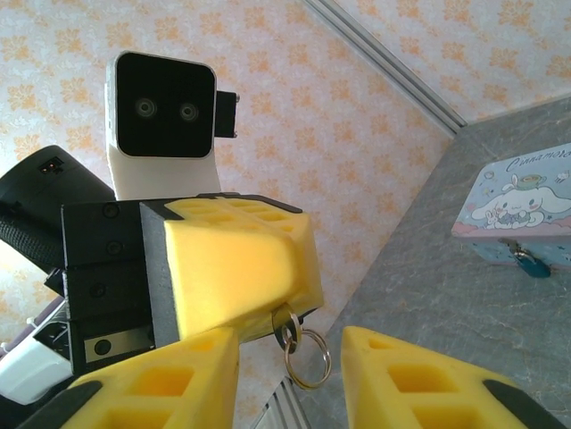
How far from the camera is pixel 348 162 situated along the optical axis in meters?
0.81

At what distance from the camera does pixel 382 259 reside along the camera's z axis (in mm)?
755

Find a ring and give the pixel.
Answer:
(309,355)

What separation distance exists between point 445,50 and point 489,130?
7.26 inches

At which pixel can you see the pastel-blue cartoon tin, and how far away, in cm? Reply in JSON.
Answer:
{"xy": [517, 207], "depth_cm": 41.0}

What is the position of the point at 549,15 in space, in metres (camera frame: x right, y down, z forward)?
(0.387, -0.291, 0.515)

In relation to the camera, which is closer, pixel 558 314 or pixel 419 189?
pixel 558 314

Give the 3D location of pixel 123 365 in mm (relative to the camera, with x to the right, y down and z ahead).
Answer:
(-34, 31, 70)

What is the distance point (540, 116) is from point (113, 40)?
81.4cm

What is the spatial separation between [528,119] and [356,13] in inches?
16.30

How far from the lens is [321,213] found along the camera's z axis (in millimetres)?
803

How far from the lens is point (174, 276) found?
9.8 cm

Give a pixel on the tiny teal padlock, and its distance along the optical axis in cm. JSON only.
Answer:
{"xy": [532, 262], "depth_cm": 40.8}

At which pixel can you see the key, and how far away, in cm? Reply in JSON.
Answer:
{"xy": [286, 323], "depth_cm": 9.2}

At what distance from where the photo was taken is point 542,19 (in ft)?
1.73

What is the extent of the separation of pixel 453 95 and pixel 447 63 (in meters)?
0.09

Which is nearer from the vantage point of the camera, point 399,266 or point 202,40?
point 399,266

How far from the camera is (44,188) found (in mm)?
189

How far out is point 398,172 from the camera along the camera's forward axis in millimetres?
841

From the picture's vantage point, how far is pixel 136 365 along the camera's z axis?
0.233 feet

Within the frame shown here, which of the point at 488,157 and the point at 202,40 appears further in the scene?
the point at 202,40
